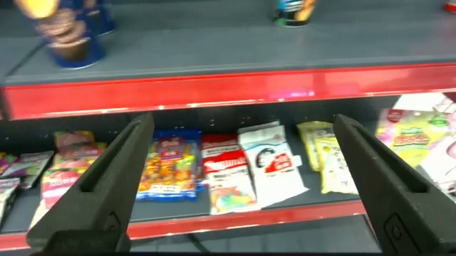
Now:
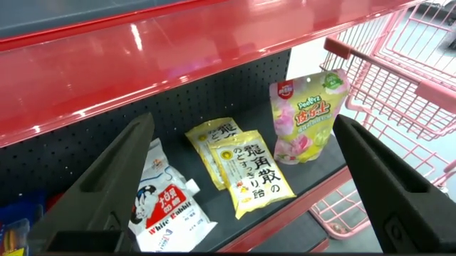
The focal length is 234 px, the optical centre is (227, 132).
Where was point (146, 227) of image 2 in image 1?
[264, 172]
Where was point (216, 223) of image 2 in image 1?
[308, 189]
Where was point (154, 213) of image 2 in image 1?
[270, 166]
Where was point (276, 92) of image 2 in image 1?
[386, 115]
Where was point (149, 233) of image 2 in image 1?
[265, 176]
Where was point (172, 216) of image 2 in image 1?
[282, 172]
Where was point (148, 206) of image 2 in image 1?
[267, 160]
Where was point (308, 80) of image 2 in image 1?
[417, 114]
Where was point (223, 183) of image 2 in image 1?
[318, 167]
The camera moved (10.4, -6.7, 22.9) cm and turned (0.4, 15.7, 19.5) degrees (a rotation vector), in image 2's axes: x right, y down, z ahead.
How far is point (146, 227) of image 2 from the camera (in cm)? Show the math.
In image 1: (264, 172)
Lens distortion: small
Without the rotation = (264, 172) rotated by (-0.4, -15.7, -19.5) degrees = (212, 169)
Parallax in x = 212 - 146 = 66 px
Pixels from centre = 212 - 227 = -15 px
Depth = (focal length * move right - pixels from centre * move ahead) / parallax = (234 * 10.4 - (-15) * 22.9) / 66 = (2433.6 - (-343.5)) / 66 = 2777.1 / 66 = 42.1 cm
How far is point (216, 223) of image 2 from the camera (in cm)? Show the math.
In image 1: (308, 189)
Lens distortion: small
Without the rotation = (308, 189) rotated by (-0.4, -15.7, -19.5) degrees = (256, 169)
Parallax in y = 169 - 223 = -54 px
Pixels from centre = 169 - 132 = 37 px
Depth = (focal length * move down - pixels from centre * move ahead) / parallax = (234 * (-6.7) - 37 * 22.9) / (-54) = (-1567.8 - 847.3) / (-54) = -2415.1 / (-54) = 44.7 cm
